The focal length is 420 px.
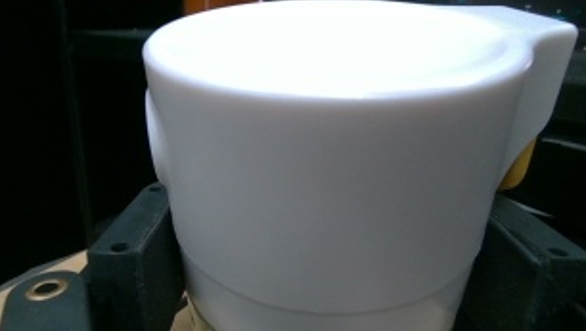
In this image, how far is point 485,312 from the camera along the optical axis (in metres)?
0.082

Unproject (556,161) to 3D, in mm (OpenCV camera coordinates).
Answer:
(465, -6, 748)

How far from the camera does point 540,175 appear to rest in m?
0.774

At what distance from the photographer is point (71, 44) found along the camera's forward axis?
301 millimetres

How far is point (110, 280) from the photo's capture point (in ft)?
0.221

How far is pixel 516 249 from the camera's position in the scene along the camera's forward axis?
0.073 m

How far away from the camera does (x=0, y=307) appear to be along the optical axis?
0.413 metres

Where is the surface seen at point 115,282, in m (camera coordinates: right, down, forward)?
(-0.030, 0.020, 0.068)

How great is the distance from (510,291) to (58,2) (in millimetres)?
333

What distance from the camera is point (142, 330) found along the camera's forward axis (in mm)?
70

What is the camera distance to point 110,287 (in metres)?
0.068

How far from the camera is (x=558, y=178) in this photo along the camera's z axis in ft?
2.465

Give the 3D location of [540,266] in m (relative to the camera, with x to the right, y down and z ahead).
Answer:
(0.040, 0.016, 0.068)
